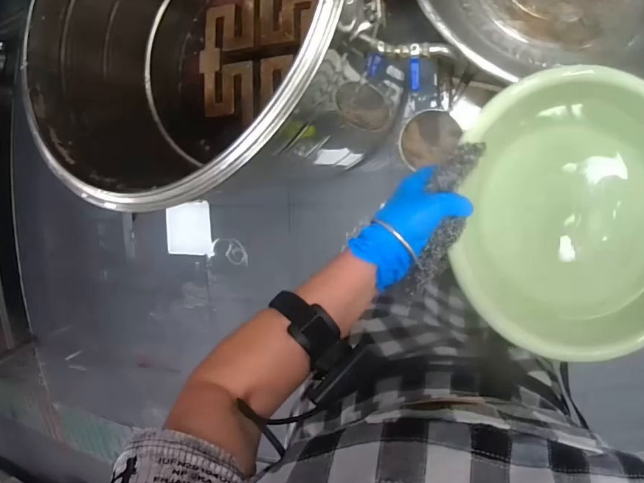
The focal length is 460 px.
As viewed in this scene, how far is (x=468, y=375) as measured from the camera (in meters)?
0.41

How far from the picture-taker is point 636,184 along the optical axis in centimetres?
43.9

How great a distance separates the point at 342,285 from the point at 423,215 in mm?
97

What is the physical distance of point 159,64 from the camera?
2.952 feet

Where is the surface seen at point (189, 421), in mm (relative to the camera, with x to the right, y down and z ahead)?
(-98, 123, 291)

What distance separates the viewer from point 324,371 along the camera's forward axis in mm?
378

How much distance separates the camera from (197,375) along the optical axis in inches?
13.47

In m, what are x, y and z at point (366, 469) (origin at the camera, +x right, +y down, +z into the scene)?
(0.015, 0.110, 0.201)

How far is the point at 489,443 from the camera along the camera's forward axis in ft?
0.73

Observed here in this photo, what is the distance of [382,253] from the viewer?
1.283 ft

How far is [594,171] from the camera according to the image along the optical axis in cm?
45.9

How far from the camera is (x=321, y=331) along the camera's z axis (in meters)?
0.37

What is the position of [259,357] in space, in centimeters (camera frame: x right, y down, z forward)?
(-5.2, 9.0, 34.7)
